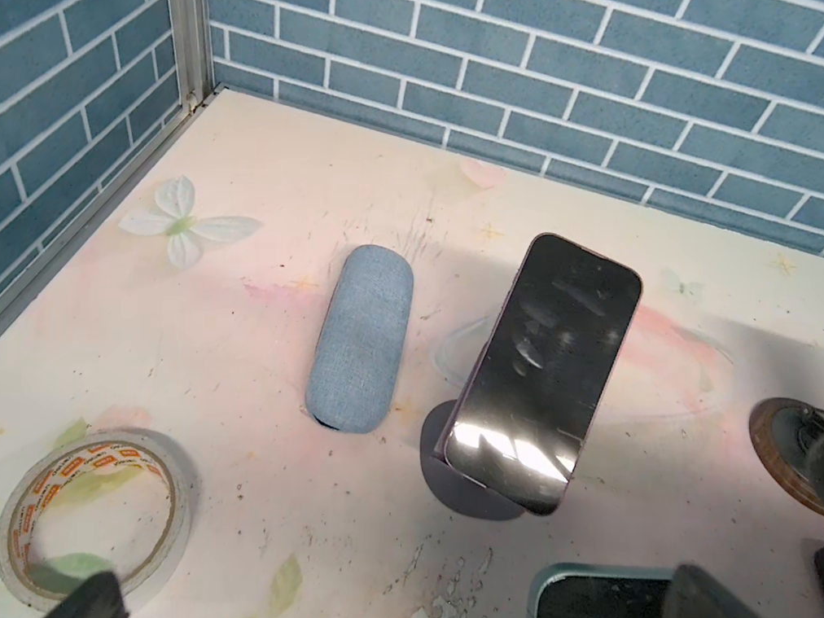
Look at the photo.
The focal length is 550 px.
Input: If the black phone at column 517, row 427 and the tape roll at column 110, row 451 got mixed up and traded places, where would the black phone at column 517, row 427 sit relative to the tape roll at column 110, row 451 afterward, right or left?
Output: Left.
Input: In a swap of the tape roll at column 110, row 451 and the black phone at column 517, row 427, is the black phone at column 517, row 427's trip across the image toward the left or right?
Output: Left.
